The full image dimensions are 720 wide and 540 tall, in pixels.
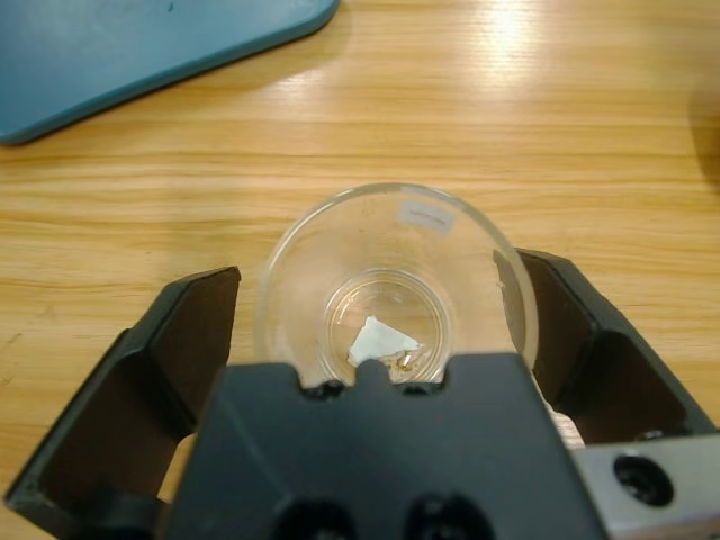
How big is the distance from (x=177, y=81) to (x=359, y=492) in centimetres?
24.1

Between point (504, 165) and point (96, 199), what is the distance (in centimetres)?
22.5

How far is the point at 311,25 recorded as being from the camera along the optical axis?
0.193 m

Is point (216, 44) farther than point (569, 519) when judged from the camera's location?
Yes

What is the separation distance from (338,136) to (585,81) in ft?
0.479

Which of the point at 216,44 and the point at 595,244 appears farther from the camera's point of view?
the point at 216,44

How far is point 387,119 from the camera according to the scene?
0.188 m

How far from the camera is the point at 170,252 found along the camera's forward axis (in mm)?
176

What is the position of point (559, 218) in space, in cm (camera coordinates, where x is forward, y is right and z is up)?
(17.5, 10.1, 3.8)

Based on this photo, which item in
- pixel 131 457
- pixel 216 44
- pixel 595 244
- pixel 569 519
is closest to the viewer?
pixel 569 519

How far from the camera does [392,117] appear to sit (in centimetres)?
18.8

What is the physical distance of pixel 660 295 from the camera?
0.545 feet

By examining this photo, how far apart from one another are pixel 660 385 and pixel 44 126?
0.294 m

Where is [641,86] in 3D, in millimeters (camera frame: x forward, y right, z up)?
(189, 159, 119)

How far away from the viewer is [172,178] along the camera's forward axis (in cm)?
18.4

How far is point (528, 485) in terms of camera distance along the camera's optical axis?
4.2 cm

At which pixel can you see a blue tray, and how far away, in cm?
[124, 44], 19.7 cm

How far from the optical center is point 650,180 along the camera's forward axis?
0.583ft
